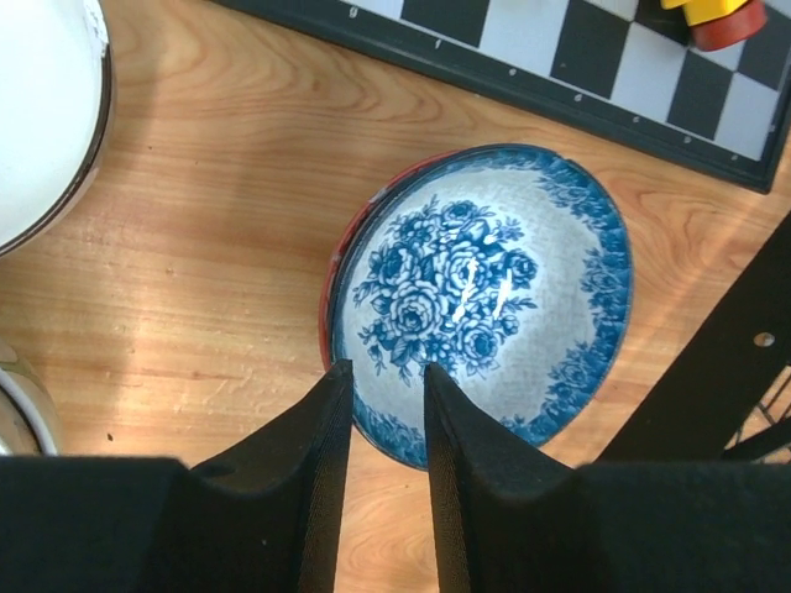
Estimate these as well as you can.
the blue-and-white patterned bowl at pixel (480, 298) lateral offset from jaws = Right: 3.9 cm.
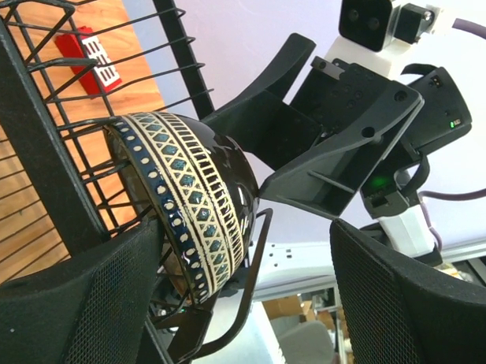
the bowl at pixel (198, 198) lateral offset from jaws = Left: 2.0 cm.
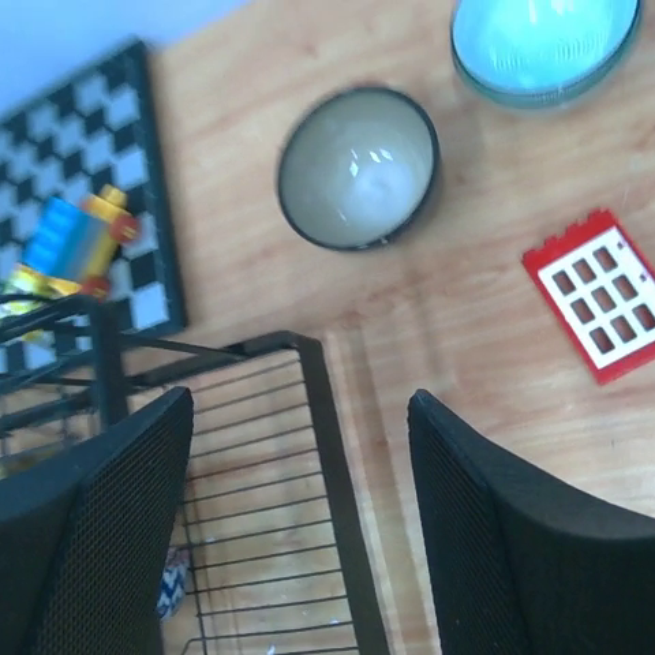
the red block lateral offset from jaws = Right: 18.7 cm.
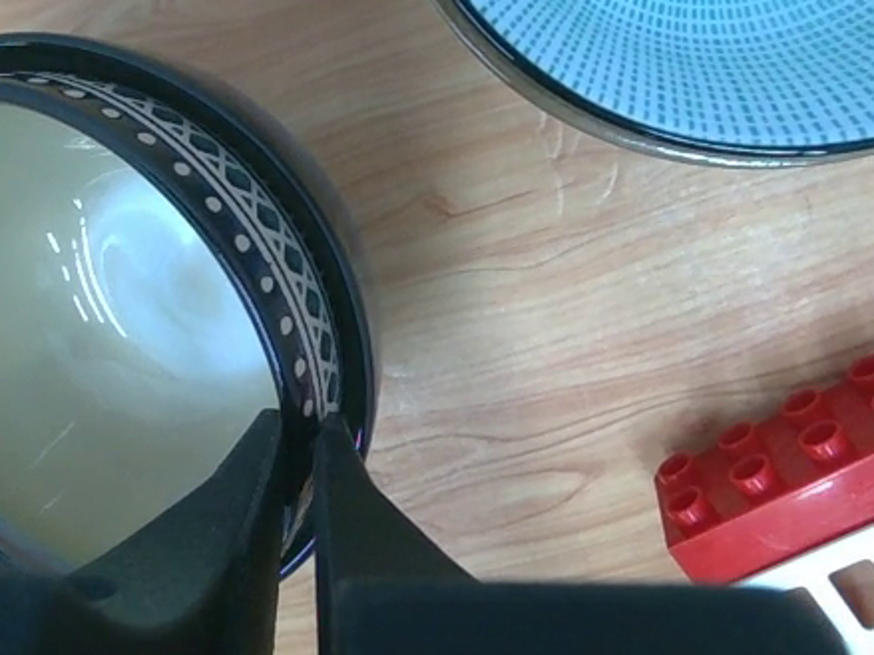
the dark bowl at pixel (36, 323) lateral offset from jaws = Left: 5.8 cm.
